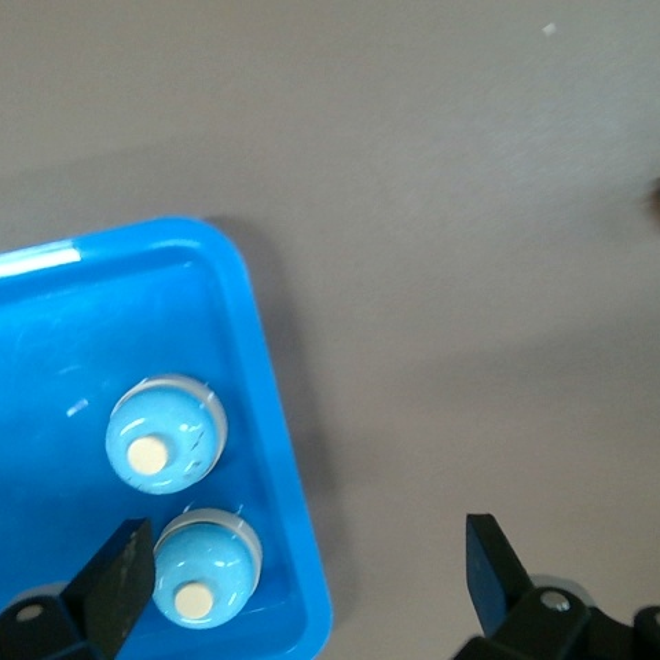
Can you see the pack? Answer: No.
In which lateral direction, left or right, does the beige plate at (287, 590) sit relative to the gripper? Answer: There isn't a beige plate in this view.
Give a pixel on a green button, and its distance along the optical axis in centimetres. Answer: I don't see the green button anywhere in the frame.
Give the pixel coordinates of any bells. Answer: (167, 435)
